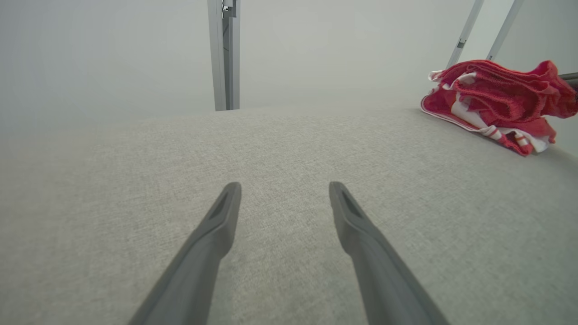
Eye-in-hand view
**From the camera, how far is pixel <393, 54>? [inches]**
31.7in

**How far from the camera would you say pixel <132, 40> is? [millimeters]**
420mm

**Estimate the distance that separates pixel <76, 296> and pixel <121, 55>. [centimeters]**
50.1cm

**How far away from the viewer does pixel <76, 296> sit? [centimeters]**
9.1cm

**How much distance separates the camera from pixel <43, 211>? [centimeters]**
12.5cm

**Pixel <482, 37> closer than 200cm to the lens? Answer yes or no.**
yes

